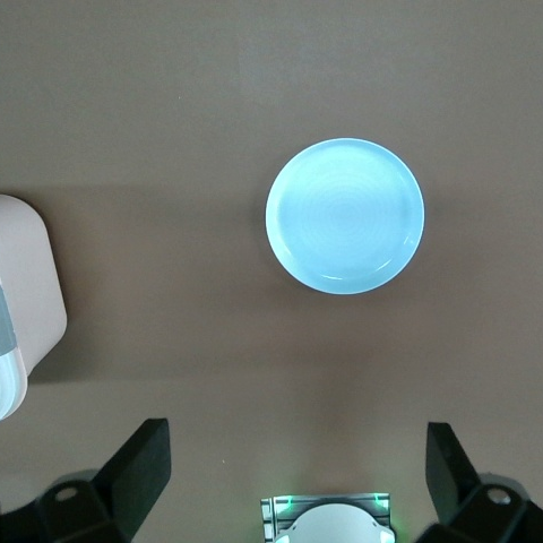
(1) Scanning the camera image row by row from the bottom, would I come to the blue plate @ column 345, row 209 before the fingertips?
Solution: No.
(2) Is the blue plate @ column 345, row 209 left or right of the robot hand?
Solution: Right.
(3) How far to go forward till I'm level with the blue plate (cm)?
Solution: 36.9cm.
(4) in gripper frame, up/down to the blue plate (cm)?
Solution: 9.3cm up.
